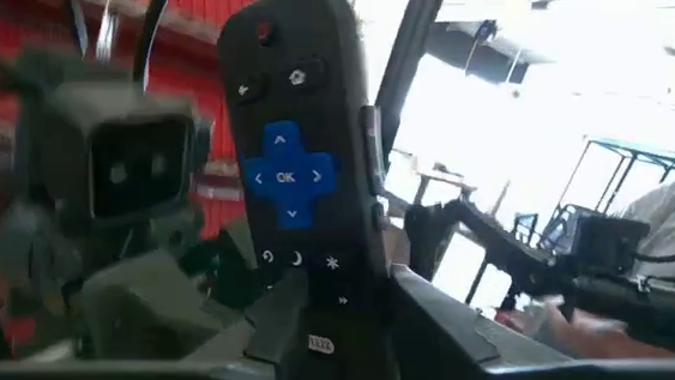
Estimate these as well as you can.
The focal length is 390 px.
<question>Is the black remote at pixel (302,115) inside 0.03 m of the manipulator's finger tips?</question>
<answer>no</answer>
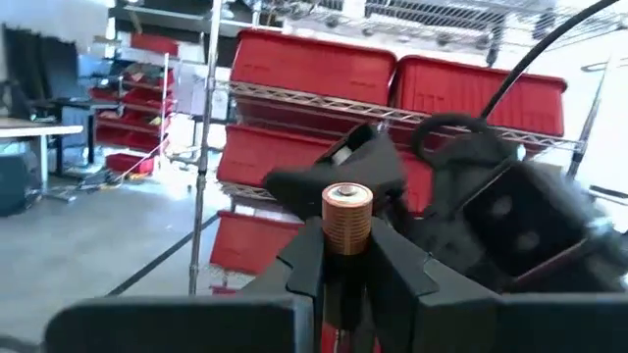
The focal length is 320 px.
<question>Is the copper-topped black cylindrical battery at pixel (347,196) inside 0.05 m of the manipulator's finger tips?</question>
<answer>yes</answer>
